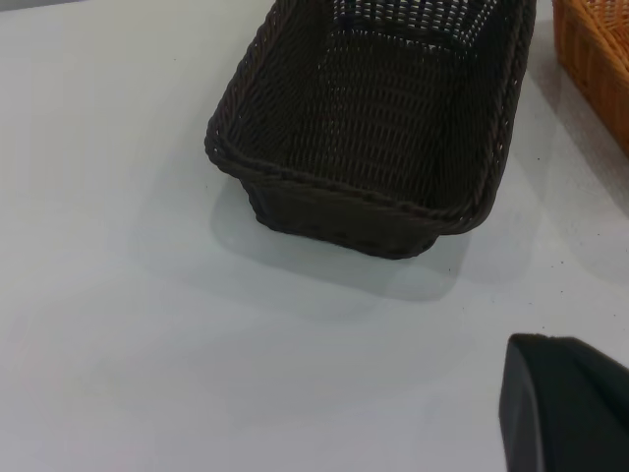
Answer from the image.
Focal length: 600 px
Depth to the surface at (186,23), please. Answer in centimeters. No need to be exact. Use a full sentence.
The surface at (186,23) has a depth from the camera of 63 cm.

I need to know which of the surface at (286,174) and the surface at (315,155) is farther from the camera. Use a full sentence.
Ranking the surface at (286,174) and the surface at (315,155) by depth, the farther comes out as the surface at (315,155).

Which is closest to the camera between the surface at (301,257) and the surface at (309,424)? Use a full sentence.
When the surface at (301,257) and the surface at (309,424) are compared by distance to the camera, the closer is the surface at (309,424).

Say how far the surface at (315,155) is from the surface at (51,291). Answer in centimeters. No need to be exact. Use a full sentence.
Going straight from the surface at (315,155) to the surface at (51,291) covers 24 cm.

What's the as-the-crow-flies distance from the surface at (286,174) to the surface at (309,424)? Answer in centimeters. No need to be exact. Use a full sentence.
The actual distance between the surface at (286,174) and the surface at (309,424) is close to 17 cm.

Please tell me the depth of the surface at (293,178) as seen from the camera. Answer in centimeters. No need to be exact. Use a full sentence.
From the look of it, the surface at (293,178) is 40 cm from the camera.

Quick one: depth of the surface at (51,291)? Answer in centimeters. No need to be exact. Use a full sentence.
The surface at (51,291) sits 45 cm from the camera.

